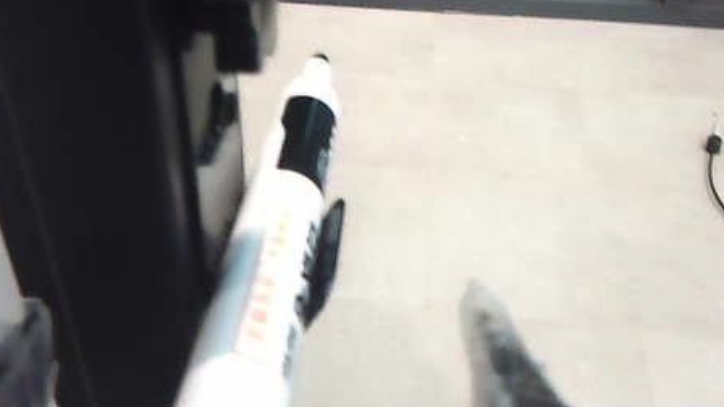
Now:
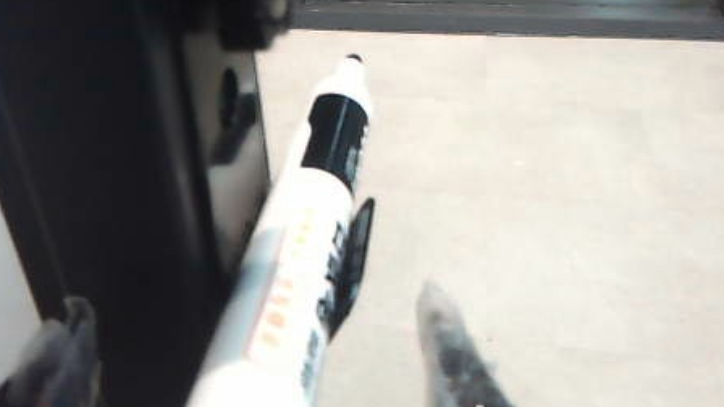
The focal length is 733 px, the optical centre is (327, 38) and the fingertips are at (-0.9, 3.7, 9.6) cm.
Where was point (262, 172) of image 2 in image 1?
[240, 170]
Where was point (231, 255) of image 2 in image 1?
[214, 252]
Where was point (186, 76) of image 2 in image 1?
[183, 90]
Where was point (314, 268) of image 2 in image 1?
[291, 267]
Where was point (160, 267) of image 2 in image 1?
[153, 266]
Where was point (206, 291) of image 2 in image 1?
[191, 285]
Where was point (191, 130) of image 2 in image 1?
[185, 140]
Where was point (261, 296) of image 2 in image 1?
[245, 294]
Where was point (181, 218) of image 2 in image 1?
[173, 220]
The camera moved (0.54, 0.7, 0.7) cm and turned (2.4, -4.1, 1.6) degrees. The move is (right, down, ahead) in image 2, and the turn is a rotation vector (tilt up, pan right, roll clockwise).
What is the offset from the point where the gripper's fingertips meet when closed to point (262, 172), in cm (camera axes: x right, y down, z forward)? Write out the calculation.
Same point in image 1: (240, 170)
Lens distortion: small
With the camera's turn undone = (240, 170) rotated by (-2.4, 4.1, -1.6) degrees = (296, 203)
Disparity in x = 296 - 262 = 34 px
Pixels from centre = 296 - 327 = -31 px
Depth = (focal length · move right - pixels from centre · move ahead) / disparity = (733 · 0.54 - (-31) · 0.7) / 34 = (395.82 - (-21.7)) / 34 = 417.52 / 34 = 12.3 cm
Right of the camera = (x - centre x) · depth / focal length = (262 - 327) · 12.3 / 733 = -1.1 cm
Down from the camera = (y - centre y) · depth / focal length = (172 - 38) · 12.3 / 733 = 2.2 cm
From the fingertips = (right, down, depth) - fingertips = (-1.1, 2.2, 12.3) - (-0.9, 3.7, 9.6) = (-0.2, -1.5, 2.7) cm
Would closing now pinch that exact spot? no
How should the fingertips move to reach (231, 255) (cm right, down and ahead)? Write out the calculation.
Same point in image 1: (214, 252)
Lens distortion: small
With the camera's turn undone = (214, 252) rotated by (-2.4, 4.1, -1.6) degrees = (273, 286)
Disparity in x = 273 - 231 = 42 px
Pixels from centre = 273 - 327 = -54 px
Depth = (focal length · move right - pixels from centre · move ahead) / disparity = (733 · 0.54 - (-54) · 0.7) / 42 = (395.82 - (-37.8)) / 42 = 433.62 / 42 = 10.3 cm
Right of the camera = (x - centre x) · depth / focal length = (231 - 327) · 10.3 / 733 = -1.3 cm
Down from the camera = (y - centre y) · depth / focal length = (255 - 38) · 10.3 / 733 = 3.0 cm
From the fingertips = (right, down, depth) - fingertips = (-1.3, 3.0, 10.3) - (-0.9, 3.7, 9.6) = (-0.4, -0.7, 0.7) cm
Would closing now pinch that exact spot? maybe
